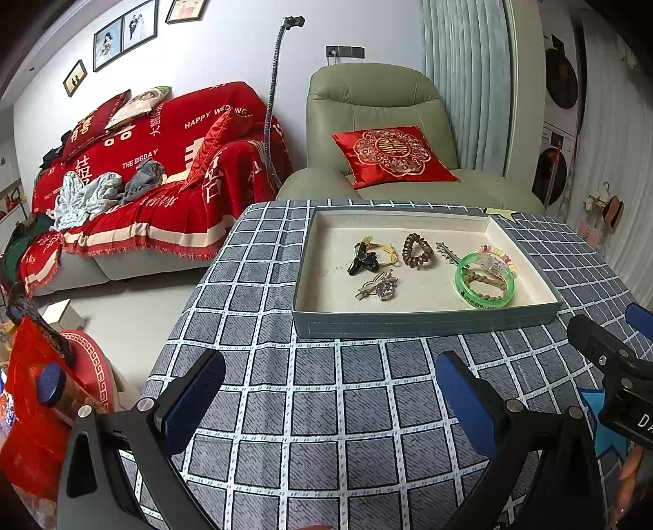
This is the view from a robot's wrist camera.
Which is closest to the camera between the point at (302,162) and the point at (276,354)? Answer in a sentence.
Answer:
Comparing the point at (302,162) and the point at (276,354), the smaller distance from the camera belongs to the point at (276,354).
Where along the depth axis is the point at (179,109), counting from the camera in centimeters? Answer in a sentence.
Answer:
The image puts the point at (179,109) at a depth of 105.0 cm.
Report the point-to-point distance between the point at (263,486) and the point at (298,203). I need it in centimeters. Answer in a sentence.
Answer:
Taking depth into account, the point at (263,486) and the point at (298,203) are 44.3 cm apart.
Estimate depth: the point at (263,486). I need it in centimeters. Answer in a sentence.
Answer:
Measured from the camera, the point at (263,486) is 12.2 cm away.
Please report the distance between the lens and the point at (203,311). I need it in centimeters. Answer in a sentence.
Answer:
The point at (203,311) appears at a camera distance of 24.6 cm.
